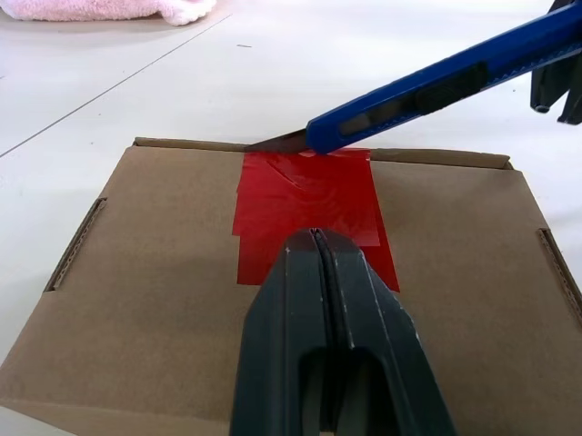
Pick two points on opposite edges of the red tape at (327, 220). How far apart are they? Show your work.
True size: about 4.7 cm
Endpoints: (232, 224), (381, 219)
Size in pixels = sqrt((381 - 232)^2 + (224 - 219)^2) = 149 px
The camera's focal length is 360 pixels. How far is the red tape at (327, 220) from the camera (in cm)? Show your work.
Distance = focal length * true size / size in pixels = 360 * 4.7 / 149 = 11.4 cm
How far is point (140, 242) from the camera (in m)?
0.106
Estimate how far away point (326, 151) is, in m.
0.132
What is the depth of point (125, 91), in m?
0.256
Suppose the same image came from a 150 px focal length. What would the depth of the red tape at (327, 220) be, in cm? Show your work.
Distance = focal length * true size / size in pixels = 150 * 4.7 / 149 = 4.7 cm
